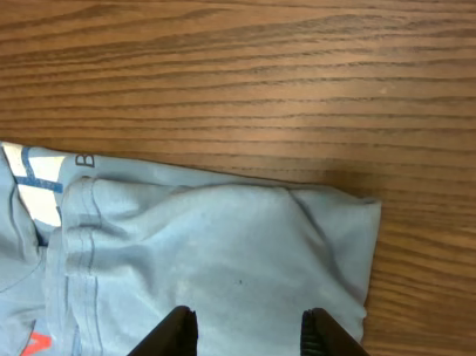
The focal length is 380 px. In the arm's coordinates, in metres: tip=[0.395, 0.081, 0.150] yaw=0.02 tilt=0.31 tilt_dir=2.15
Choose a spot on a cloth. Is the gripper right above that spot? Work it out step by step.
Cloth: at (153, 235)
Spot straight below the gripper: (288, 206)
Offset right in the picture ≈ -0.093 m
Offset up in the picture ≈ -0.025 m
Picture right, in the arm's axes = (cos(yaw), sin(yaw)) = (cos(0.02), sin(0.02)) = (1.000, 0.020)
Picture up, in the arm's axes = (-sin(yaw), cos(yaw)) = (-0.020, 1.000)
Move = offset right * picture right + offset up * picture up = -0.093 * (1.000, 0.020) + (-0.025) * (-0.020, 1.000) = (-0.092, -0.027) m
Goal = tip + move = (0.395, 0.081) + (-0.092, -0.027) = (0.303, 0.054) m
Length of the move = sqrt((-0.092)^2 + (-0.027)^2) = 0.096 m
Lined up (within 0.02 m)? 0.096 >= 0.02, so no
